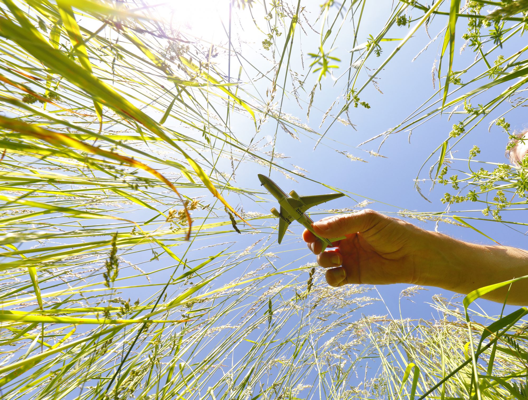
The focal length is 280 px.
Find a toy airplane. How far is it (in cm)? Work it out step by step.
Position in the image: (296, 208)
Edges: (258, 175), (343, 238)
Size in pixels = √((343 − 258)² + (238 − 175)²) = 106 px
Real size ≈ 11.0 cm
Distance from the camera = focal length × real size / size in pixels = 280 × 11.0 / 106 = 29.1 cm
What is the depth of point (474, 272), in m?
0.348
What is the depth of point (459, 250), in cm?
35.7
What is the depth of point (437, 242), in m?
0.361
